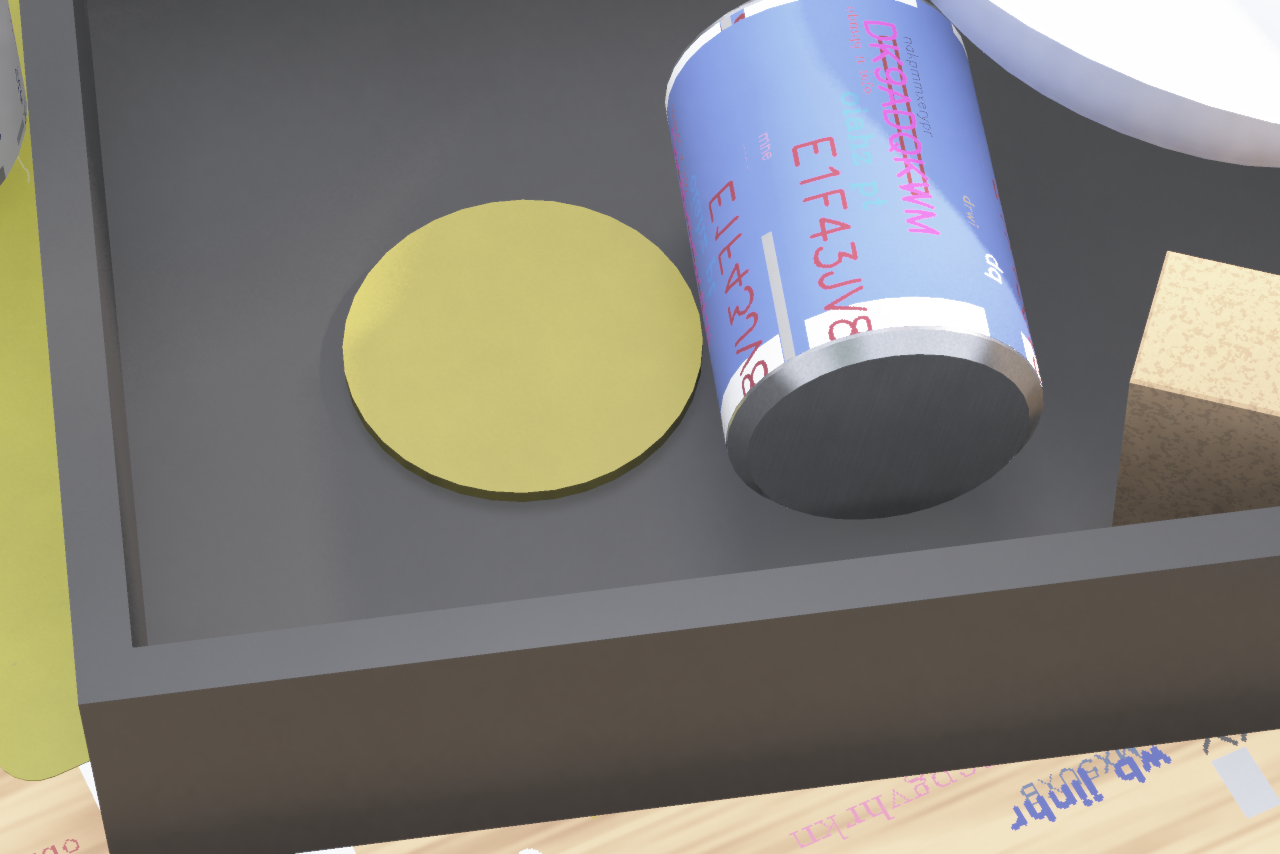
From where the picture was taken, the can at (851, 256) is about 1.09 metres away.
To grasp the coaster at (522, 350), the gripper must open about 0.09 metres.
Measured in 3D, the distance from the can at (851, 256) to the coaster at (522, 350) is 0.11 metres.
